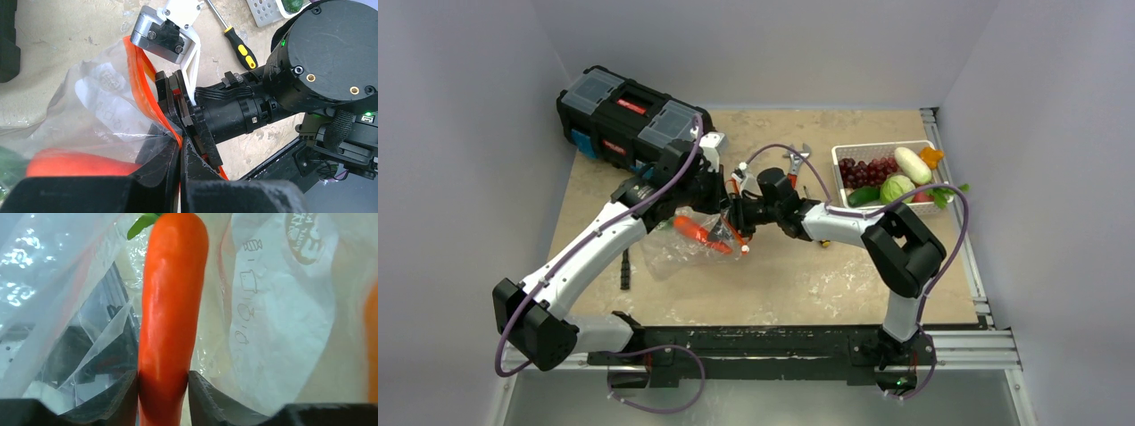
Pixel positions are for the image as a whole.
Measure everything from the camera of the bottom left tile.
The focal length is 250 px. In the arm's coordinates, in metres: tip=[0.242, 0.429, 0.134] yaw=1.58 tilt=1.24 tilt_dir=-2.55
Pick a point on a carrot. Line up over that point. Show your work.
Carrot: pixel (171, 298)
Spot straight below the gripper: (283, 367)
Offset right in the picture ≈ 0.037 m, after correcting for the viewing angle (in raw pixels, the point is left of the landing spot)
Offset up in the picture ≈ 0.036 m
Picture right, in the arm's axes = (cos(yaw), sin(yaw)) = (cos(1.58), sin(1.58)) = (-0.009, 1.000)
Picture up, in the arm's axes = (-sin(yaw), cos(yaw)) = (-1.000, -0.009)
Move = offset right · picture right + offset up · picture up = 0.037 · (-0.009, 1.000) + 0.036 · (-1.000, -0.009) = (-0.036, 0.037) m
Target = tip + move = (0.242, 0.429) + (-0.036, 0.037) = (0.206, 0.466) m
Distance to move = √((-0.036)² + 0.037²) = 0.052 m
Lined up before the move (within 0.02 m)? 0.052 ≥ 0.02, so no
